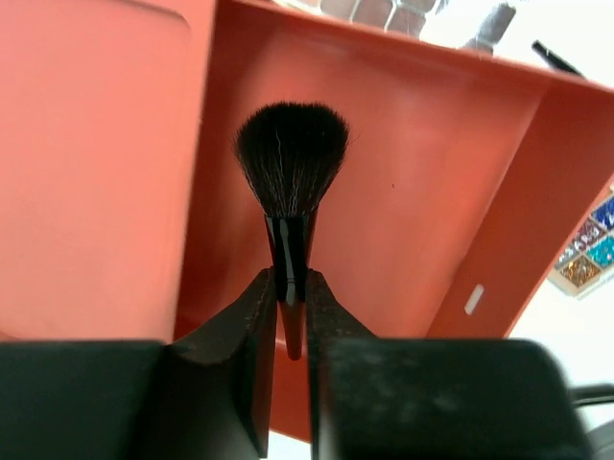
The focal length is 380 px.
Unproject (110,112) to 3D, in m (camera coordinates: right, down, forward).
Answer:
(-0.067, -0.040, 0.125)

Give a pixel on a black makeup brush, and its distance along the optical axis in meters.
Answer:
(293, 168), 0.096 meters

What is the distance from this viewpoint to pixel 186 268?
0.724 feet

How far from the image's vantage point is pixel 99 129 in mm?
129

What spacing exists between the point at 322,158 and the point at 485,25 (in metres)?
0.178

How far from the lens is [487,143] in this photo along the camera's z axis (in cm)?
17.2

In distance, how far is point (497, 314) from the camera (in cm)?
14.7

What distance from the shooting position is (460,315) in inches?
7.10

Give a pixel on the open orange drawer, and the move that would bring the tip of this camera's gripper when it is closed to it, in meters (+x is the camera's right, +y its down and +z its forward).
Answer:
(413,192), offset (0.057, -0.037, 0.036)

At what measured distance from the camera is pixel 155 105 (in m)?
0.121

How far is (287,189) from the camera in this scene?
10.0 centimetres

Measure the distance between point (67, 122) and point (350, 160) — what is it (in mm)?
117

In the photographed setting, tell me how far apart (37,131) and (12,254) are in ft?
0.203

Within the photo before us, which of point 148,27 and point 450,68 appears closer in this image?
point 148,27

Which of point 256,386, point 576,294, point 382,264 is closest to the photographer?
point 256,386

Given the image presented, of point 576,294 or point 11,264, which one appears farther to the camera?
point 576,294

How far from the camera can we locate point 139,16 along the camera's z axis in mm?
110

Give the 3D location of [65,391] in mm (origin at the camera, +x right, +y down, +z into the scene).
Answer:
(-21, 14, 31)

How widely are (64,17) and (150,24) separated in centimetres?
3.0
